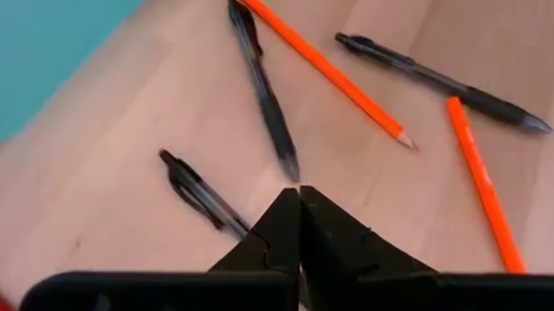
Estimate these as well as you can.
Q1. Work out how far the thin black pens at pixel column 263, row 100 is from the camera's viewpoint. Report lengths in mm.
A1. Maybe 208mm.

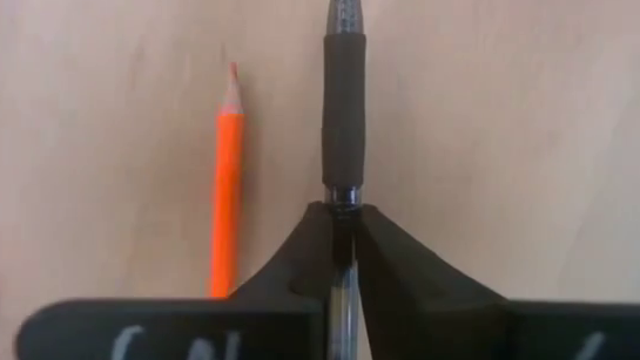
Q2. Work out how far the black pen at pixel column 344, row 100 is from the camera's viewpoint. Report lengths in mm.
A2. Maybe 98mm.

